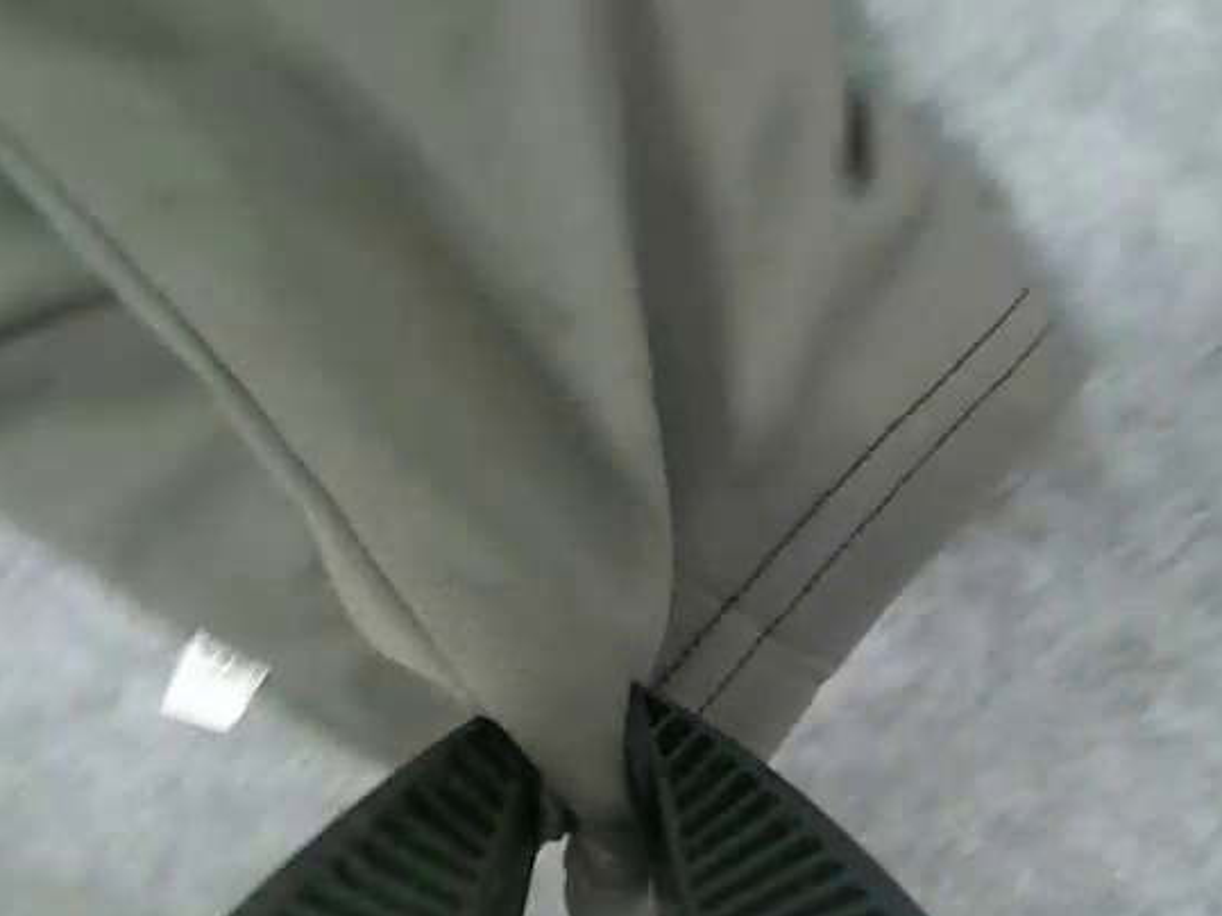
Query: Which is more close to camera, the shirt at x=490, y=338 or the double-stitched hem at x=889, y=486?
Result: The shirt
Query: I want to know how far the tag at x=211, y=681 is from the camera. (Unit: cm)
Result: 21.5 cm
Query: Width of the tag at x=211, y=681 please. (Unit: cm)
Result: 1.6 cm
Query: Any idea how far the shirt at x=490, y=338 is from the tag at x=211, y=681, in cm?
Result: 11.0 cm
